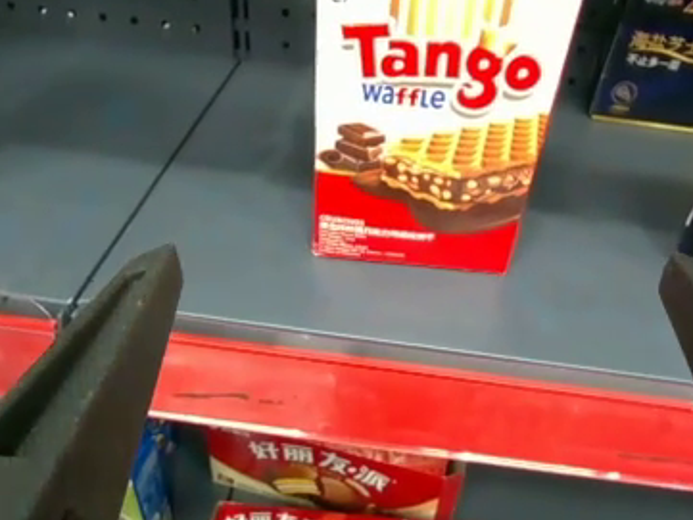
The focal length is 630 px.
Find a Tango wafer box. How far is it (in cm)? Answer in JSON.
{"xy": [446, 18], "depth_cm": 23.0}
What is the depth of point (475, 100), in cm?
25.0
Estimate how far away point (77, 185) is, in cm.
34.0
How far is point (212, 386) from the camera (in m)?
0.269
